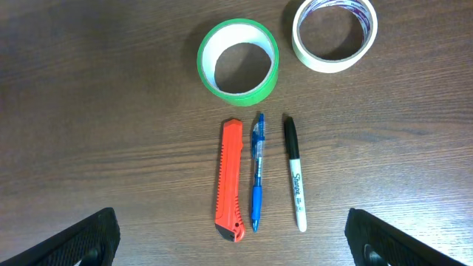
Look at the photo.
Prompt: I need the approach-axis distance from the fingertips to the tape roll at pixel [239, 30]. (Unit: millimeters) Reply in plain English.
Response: Projected onto the approach axis, the distance from the fingertips to the tape roll at pixel [239, 30] comes to 228mm.

